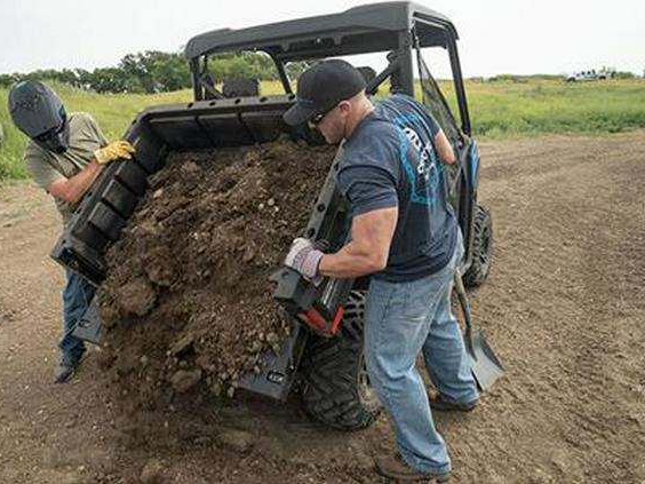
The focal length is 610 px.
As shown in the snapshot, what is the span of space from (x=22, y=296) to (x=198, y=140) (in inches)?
110

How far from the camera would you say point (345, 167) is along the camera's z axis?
225 cm

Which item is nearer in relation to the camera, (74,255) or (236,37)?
(74,255)

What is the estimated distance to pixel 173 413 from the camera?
294 cm

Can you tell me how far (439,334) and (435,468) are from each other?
690 mm

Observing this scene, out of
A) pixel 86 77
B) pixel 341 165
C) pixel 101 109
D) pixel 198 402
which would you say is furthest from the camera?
pixel 86 77

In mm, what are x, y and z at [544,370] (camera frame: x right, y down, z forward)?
(1287, 742, 3576)

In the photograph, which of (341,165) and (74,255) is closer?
(341,165)

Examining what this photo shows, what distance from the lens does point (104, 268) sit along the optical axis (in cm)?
316

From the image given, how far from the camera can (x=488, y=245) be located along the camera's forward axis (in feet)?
16.1

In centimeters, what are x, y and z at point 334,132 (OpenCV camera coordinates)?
(5, -43, 238)

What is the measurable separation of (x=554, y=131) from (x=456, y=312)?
46.3 ft

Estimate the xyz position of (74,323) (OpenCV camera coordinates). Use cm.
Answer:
(-154, 50, 372)

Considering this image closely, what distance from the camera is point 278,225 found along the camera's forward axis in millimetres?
2848

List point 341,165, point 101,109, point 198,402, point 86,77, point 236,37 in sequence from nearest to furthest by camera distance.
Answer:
1. point 341,165
2. point 198,402
3. point 236,37
4. point 101,109
5. point 86,77

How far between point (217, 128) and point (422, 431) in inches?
73.9

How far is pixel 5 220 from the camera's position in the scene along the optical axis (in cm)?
804

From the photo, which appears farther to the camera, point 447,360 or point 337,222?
point 447,360

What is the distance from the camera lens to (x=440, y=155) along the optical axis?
2812 mm

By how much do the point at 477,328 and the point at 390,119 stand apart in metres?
2.20

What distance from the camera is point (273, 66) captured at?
473cm

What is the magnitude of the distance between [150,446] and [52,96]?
1.93 meters

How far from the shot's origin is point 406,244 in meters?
2.51
